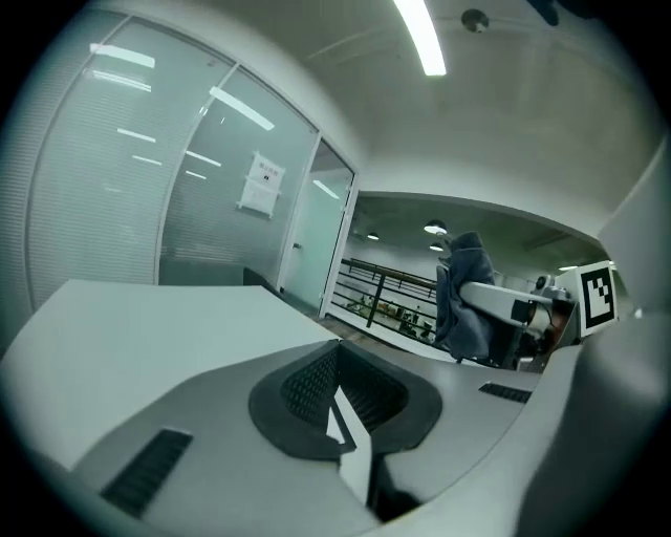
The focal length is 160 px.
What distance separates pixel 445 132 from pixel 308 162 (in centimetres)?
224.1

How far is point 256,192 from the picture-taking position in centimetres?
129.3

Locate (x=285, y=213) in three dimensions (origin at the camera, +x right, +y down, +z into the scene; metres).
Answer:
(-0.541, -0.558, 1.626)

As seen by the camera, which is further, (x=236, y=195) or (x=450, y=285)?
(x=236, y=195)

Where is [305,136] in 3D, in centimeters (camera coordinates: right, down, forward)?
(-34.2, -145.2, 149.6)

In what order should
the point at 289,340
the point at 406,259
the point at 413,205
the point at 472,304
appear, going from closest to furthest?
the point at 472,304 → the point at 289,340 → the point at 413,205 → the point at 406,259

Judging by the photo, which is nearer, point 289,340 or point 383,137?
point 289,340

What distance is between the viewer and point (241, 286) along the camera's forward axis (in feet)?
2.755

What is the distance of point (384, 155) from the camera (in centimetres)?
243.5

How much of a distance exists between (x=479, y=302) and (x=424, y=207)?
16.122 feet

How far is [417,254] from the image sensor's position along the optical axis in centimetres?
489.4

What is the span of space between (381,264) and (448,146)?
4.131 metres

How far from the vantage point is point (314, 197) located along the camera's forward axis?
8.367ft

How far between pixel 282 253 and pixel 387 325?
2113 mm

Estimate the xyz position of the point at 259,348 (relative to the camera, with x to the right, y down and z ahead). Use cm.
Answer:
(-22.1, 24.2, 40.4)

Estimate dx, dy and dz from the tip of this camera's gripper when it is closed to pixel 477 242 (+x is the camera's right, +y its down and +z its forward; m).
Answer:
(0.151, -0.079, 0.033)

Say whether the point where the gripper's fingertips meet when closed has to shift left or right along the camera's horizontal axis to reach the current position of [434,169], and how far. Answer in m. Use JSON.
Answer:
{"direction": "right", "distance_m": 1.457}

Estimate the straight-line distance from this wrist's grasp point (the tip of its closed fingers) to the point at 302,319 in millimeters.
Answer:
622

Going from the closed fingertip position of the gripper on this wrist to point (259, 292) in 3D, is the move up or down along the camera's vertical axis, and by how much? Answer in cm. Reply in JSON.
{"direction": "down", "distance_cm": 10.1}

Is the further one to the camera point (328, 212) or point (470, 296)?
point (328, 212)

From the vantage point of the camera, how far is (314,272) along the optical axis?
9.145ft

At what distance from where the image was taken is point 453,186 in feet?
5.845

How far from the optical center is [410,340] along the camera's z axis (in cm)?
229.8

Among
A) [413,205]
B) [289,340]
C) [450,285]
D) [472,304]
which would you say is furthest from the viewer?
[413,205]

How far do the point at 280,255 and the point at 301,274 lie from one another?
1.237 metres

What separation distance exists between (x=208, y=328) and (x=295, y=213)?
154.4cm

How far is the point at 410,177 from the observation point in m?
2.163
